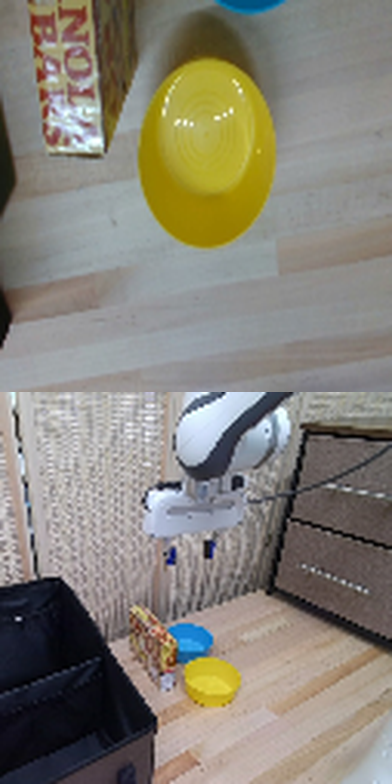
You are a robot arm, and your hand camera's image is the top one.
- the yellow bowl @ (209, 151) camera depth (cm): 34
- the yellow bowl @ (209, 151) span across (cm): 11
- the box @ (84, 78) z distance from camera (cm): 20
